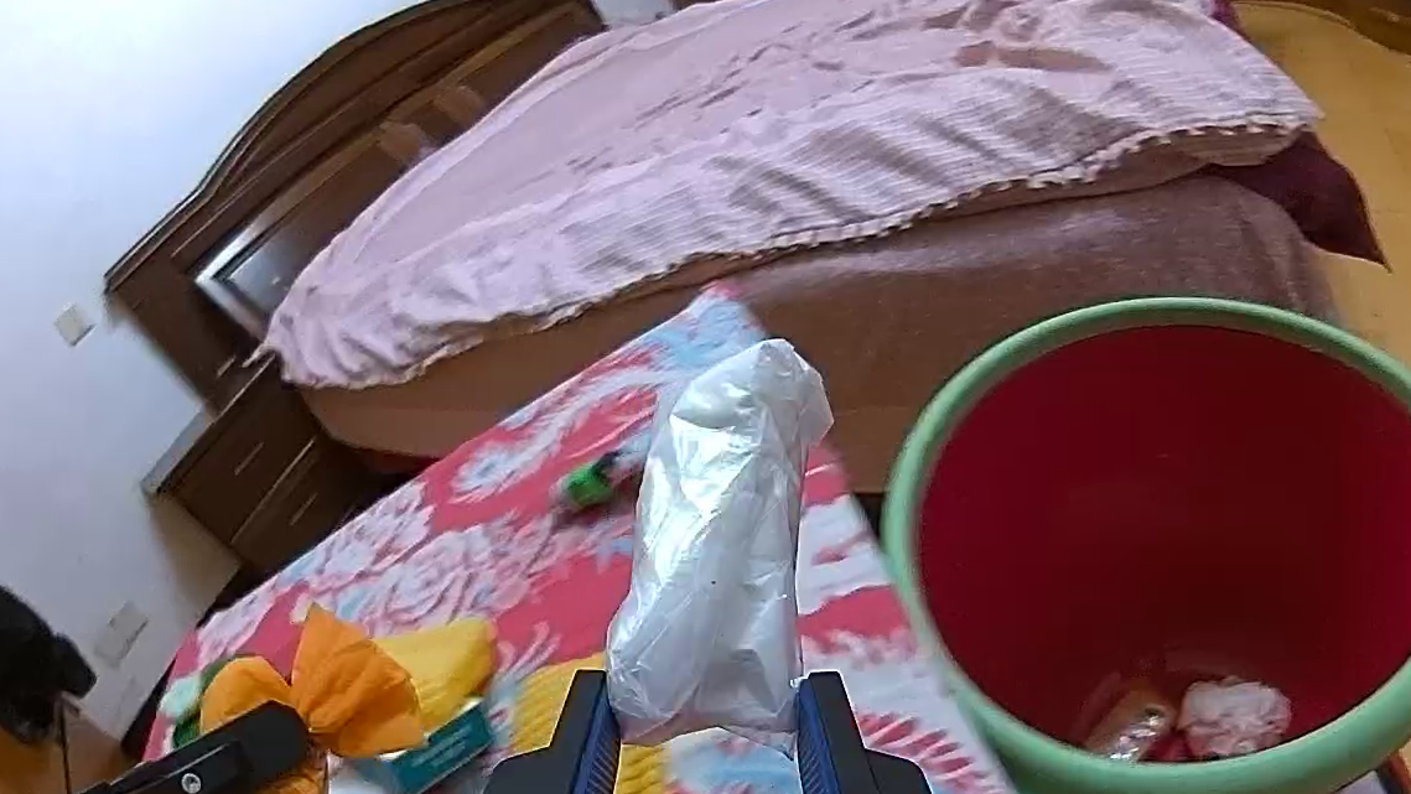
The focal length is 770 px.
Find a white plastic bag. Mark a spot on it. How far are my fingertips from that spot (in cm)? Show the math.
Where the fingertips would meet: at (721, 707), depth ≈ 12.9 cm
White plastic bag: at (706, 629), depth ≈ 12.3 cm
Forward = object depth - fingertip depth = 12.3 - 12.9 = -0.6 cm
Right of the fingertips ≈ -0.2 cm
Down from the fingertips ≈ -1.5 cm
Total distance = √(forward² + right² + down²) = √((-0.6)² + (-0.2)² + (-1.5)²) = 1.6 cm
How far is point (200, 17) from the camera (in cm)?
153.4
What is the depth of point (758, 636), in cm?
12.4
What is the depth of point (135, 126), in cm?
147.1
